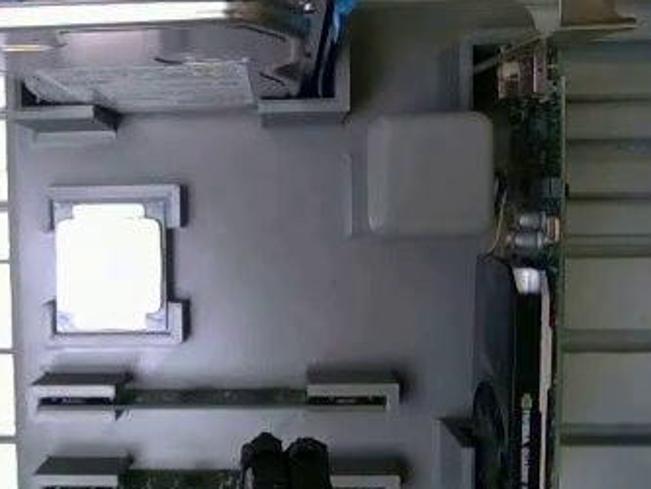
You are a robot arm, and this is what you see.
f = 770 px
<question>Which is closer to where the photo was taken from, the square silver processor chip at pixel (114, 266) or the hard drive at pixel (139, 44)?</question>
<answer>The hard drive.</answer>
